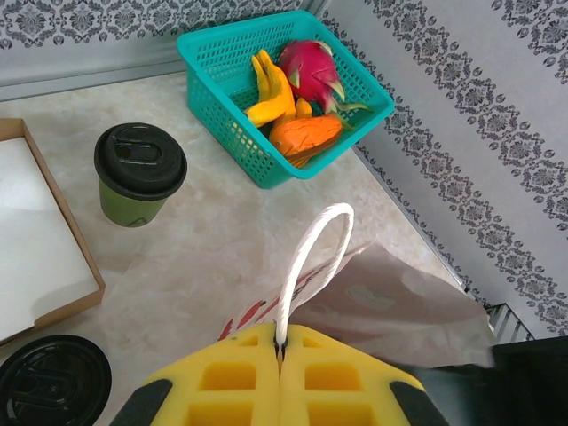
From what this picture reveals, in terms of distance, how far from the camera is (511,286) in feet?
2.27

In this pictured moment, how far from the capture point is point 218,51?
53.9 centimetres

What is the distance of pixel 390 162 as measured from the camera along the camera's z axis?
762 mm

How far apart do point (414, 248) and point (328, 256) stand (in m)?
0.21

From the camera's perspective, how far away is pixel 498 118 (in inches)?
23.40

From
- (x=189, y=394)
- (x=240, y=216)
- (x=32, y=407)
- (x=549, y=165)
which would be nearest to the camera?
(x=189, y=394)

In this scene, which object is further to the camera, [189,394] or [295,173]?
[295,173]

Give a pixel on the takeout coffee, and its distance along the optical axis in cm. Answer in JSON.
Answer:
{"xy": [138, 173], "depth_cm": 32.7}

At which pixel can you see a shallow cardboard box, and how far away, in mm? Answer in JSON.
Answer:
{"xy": [84, 276], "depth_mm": 348}

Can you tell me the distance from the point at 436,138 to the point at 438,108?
56mm

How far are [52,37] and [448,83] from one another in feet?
2.05

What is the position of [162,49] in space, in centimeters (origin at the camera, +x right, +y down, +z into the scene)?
(-19.3, -27.8, 57.9)

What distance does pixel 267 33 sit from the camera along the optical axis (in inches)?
24.11

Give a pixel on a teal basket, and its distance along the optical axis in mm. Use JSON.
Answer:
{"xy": [240, 143], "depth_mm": 504}

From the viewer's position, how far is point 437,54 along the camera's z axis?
617 mm

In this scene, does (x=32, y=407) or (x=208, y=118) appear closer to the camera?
(x=32, y=407)

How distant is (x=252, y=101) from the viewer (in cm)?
63.8

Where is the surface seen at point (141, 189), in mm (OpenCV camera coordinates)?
(-130, -25, 332)

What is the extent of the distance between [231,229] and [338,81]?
0.35m

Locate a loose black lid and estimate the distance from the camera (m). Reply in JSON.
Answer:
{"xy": [53, 382], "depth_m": 0.305}

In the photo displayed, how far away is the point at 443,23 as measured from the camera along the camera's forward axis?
1.943 feet
